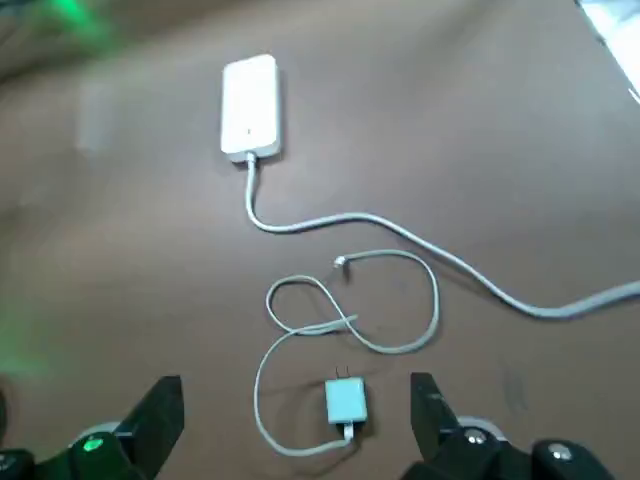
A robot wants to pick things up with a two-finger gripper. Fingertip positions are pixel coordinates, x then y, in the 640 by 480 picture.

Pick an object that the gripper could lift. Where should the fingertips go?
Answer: [[322, 414], [378, 408]]

